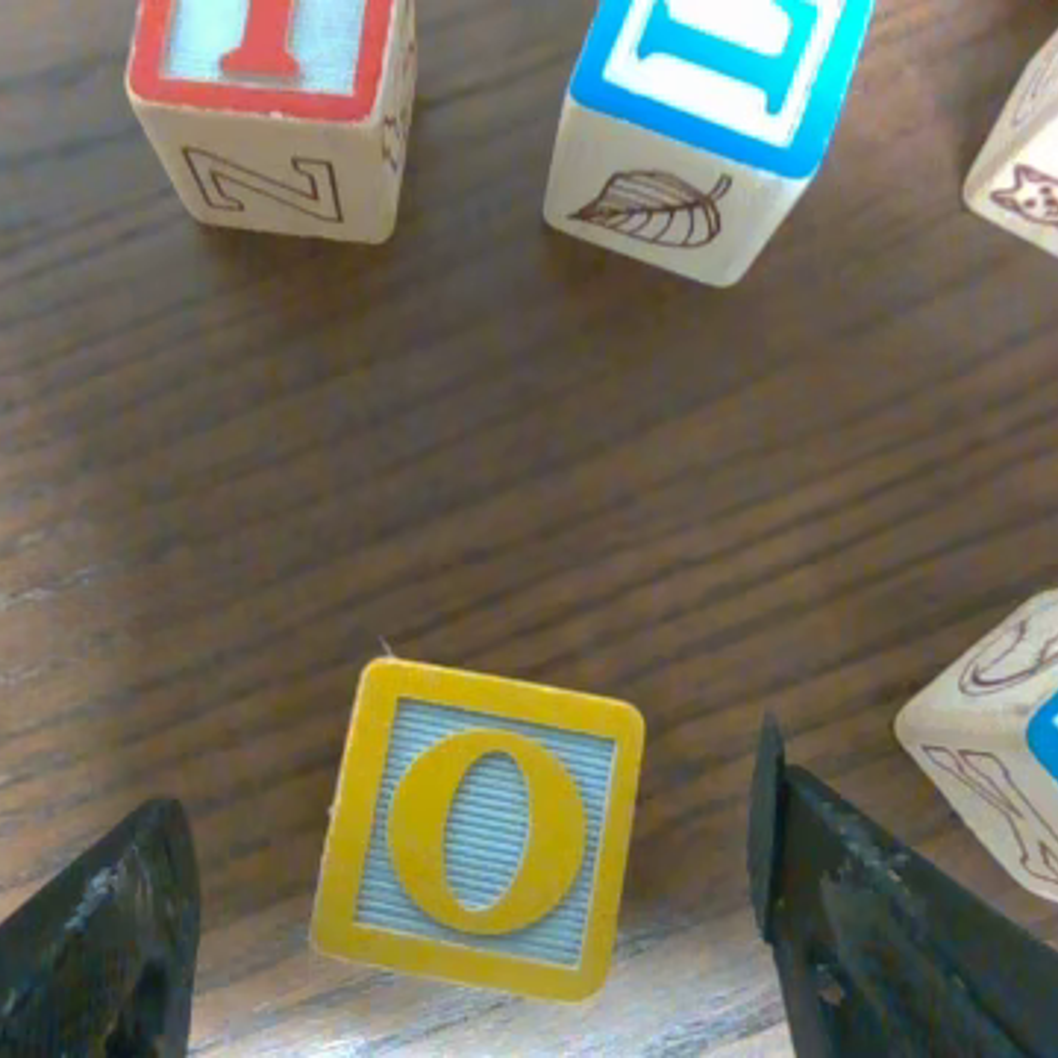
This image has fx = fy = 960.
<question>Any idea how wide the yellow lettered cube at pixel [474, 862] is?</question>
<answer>Roughly 2.9 cm.</answer>
